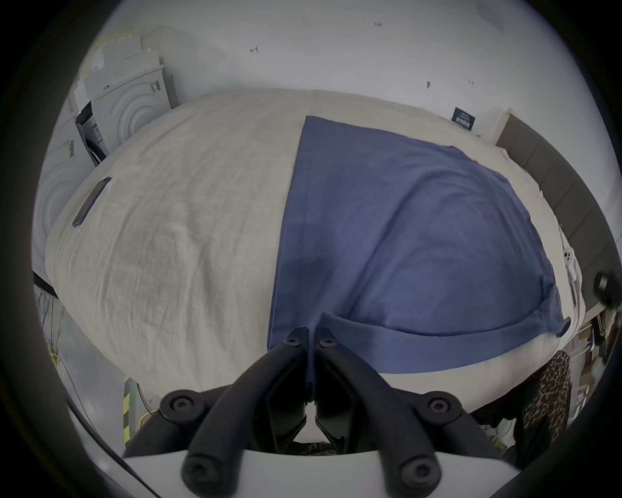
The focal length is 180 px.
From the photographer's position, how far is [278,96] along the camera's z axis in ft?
1.835

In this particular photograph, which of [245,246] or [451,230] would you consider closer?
[245,246]

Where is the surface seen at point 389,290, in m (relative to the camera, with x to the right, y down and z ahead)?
(0.077, 0.041, 0.168)

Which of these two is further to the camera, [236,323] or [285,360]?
[236,323]

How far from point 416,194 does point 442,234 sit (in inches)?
3.02

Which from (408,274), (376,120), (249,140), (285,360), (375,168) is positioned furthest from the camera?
(376,120)

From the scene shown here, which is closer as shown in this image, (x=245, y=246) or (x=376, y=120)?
(x=245, y=246)

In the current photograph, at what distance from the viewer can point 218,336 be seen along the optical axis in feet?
0.447

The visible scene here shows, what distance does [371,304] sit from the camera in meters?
0.161

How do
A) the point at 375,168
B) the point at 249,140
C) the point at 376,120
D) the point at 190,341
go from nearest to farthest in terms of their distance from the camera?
the point at 190,341 < the point at 375,168 < the point at 249,140 < the point at 376,120

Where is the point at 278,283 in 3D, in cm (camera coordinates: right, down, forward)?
(-3.1, 3.1, 16.6)

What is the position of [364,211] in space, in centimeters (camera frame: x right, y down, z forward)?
(6.6, -4.7, 21.9)

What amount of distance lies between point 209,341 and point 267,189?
0.190 metres

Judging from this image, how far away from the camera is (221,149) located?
287mm

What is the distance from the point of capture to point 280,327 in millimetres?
143

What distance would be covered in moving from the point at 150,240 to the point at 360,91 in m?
1.142

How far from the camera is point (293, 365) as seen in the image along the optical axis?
7.4 centimetres

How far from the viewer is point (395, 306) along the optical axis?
0.527 feet

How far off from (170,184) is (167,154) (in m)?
0.149

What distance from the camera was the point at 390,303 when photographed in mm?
162

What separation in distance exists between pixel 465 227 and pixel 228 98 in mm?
950

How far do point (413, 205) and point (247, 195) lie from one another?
232 mm

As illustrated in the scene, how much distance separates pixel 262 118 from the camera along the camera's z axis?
1.212 ft
